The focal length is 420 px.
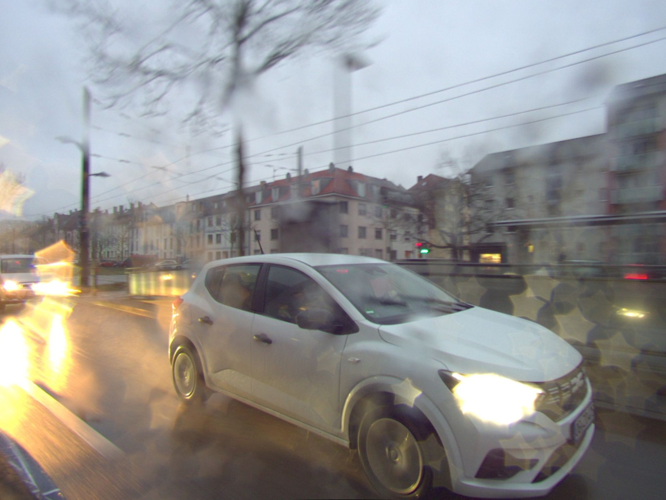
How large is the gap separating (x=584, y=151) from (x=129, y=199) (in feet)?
154

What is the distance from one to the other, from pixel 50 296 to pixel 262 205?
50.2 meters

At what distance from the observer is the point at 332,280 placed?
398cm

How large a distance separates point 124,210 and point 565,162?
45986 millimetres

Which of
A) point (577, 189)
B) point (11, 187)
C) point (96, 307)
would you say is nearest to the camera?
point (96, 307)

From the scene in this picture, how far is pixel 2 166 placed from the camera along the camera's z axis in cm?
3675

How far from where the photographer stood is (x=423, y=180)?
78469mm

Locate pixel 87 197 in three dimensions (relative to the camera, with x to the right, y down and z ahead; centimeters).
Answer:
(-1031, -214, 1784)

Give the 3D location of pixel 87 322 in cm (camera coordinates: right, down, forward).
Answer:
(-560, 160, 969)

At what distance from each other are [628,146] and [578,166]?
21.8 ft

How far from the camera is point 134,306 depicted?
11377 millimetres

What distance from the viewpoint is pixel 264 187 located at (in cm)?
7059

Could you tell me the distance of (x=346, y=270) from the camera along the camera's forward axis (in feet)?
14.5

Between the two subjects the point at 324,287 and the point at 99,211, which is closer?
the point at 324,287

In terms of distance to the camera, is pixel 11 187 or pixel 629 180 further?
pixel 11 187

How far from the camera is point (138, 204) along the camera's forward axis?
4526 centimetres

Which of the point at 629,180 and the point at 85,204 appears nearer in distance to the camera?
the point at 85,204

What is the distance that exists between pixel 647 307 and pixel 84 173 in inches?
775

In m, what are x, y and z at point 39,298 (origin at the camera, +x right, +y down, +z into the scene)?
(-9.38, 1.51, 13.65)

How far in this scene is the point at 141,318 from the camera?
405 inches

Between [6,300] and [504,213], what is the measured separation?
43.9m

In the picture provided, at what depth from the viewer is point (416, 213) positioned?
32.1 meters

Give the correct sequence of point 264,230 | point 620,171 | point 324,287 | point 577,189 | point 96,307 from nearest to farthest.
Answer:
point 324,287, point 96,307, point 620,171, point 577,189, point 264,230
